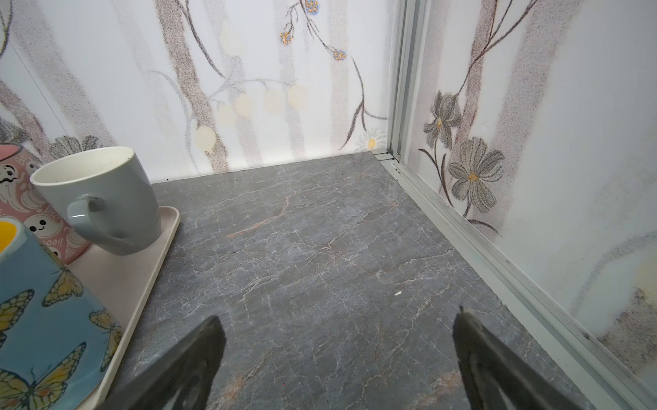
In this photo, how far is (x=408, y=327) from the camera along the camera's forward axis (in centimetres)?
20.7

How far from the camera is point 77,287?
175 millimetres

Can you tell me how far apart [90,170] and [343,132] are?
40.1cm

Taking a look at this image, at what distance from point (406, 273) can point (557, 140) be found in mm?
204

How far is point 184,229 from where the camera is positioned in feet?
1.03

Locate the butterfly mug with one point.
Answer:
[43,319]

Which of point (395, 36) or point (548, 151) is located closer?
point (548, 151)

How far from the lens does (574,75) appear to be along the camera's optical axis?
218 millimetres

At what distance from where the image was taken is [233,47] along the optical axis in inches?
15.47

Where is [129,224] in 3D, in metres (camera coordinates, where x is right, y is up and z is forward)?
(-0.227, -0.028, 0.252)

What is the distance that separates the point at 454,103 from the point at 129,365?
0.48m

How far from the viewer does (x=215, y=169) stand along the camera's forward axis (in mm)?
476

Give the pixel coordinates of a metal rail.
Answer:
(480, 241)

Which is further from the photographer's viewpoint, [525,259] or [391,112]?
[391,112]

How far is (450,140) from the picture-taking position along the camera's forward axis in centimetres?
38.9

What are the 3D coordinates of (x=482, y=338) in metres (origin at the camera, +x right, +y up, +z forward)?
(0.048, -0.045, 0.078)

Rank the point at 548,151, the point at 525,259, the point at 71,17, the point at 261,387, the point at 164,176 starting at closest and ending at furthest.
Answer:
the point at 261,387
the point at 548,151
the point at 525,259
the point at 71,17
the point at 164,176

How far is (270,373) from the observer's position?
182 millimetres

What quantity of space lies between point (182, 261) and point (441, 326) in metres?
0.28
